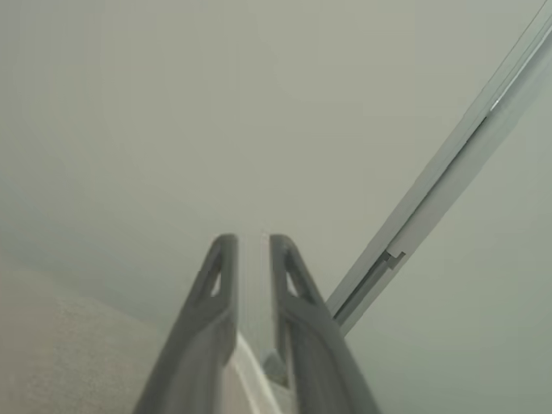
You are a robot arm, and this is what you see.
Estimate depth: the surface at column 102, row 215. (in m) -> About 0.586 m.
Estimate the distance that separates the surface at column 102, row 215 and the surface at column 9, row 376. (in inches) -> About 15.1 in apart.
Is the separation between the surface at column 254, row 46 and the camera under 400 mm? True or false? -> False
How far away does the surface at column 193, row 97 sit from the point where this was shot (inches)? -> Roughly 21.5 in from the viewpoint.
